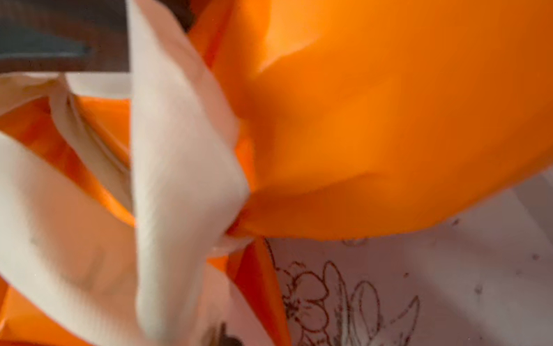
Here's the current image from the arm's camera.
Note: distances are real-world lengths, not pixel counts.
| pixel x=385, y=261 / pixel x=229, y=220 distance | 7.5 centimeters |
| camera-to-pixel x=385, y=261 distance | 13.6 centimeters |
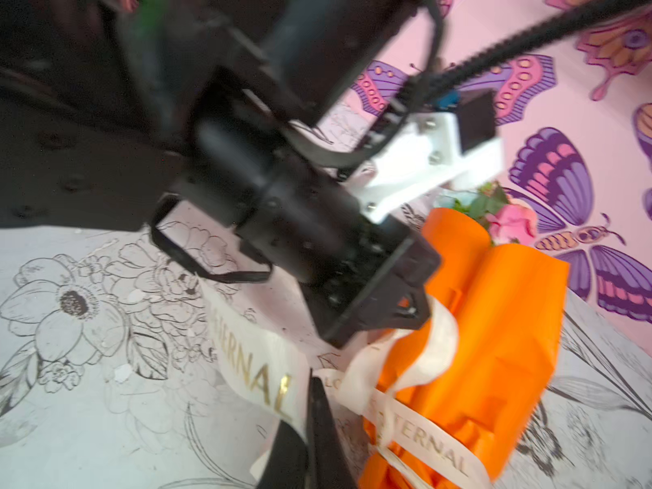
| pixel x=33, y=435 / pixel x=265, y=82 distance | 24.5 centimeters |
| camera-to-pixel x=265, y=82 distance | 9.1 centimeters |
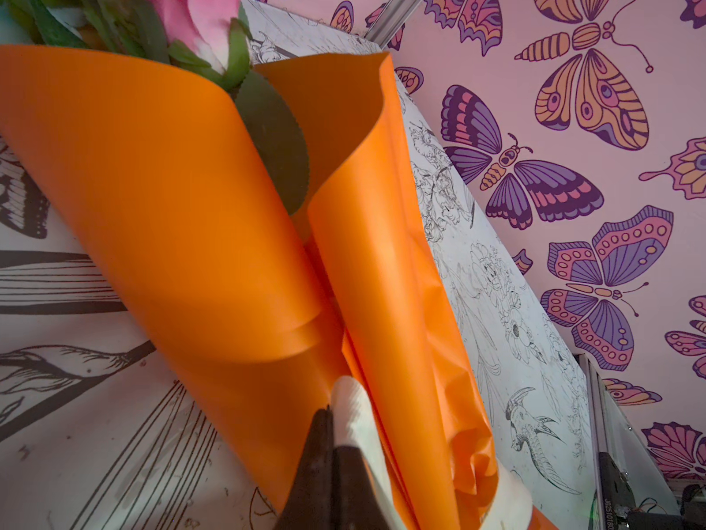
| pixel x=334, y=50 / pixel x=9, y=172 distance | 41.2 centimeters |
| camera-to-pixel x=106, y=342 distance | 12.7 centimeters |
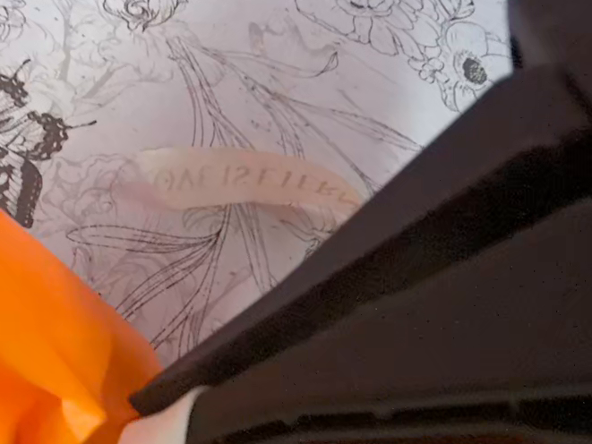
| pixel x=130, y=83 / pixel x=553, y=394 distance | 25.1 centimeters |
| camera-to-pixel x=130, y=83 distance | 28.7 centimeters |
